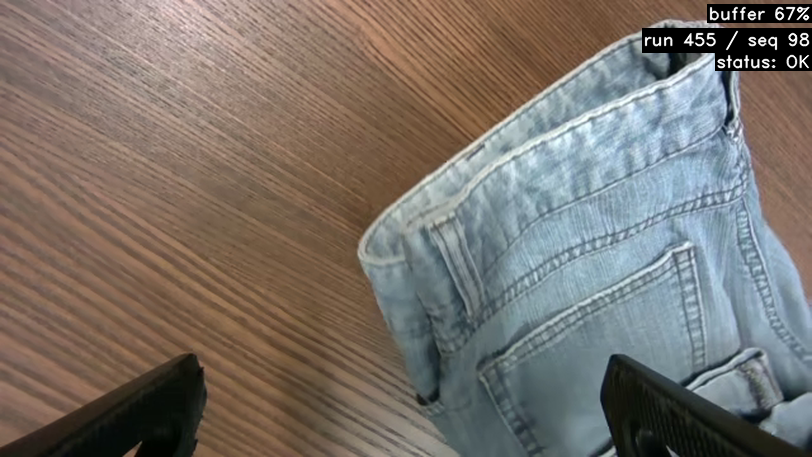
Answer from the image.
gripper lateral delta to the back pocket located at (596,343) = 10.6 centimeters to the right
